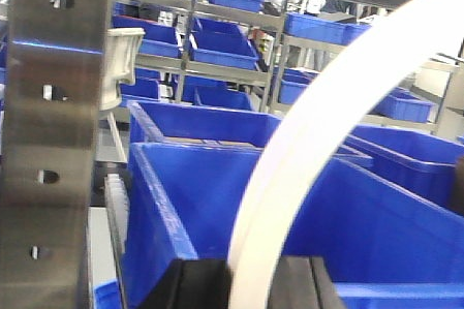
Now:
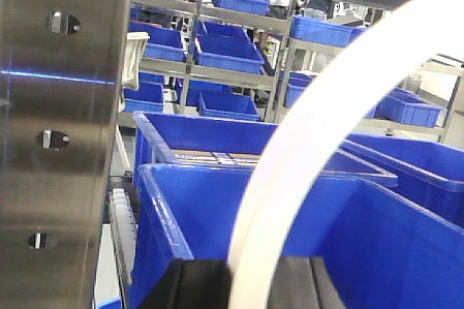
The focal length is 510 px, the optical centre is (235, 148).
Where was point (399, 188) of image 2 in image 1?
[374, 168]
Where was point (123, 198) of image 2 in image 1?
[118, 182]
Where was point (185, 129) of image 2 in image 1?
[177, 117]
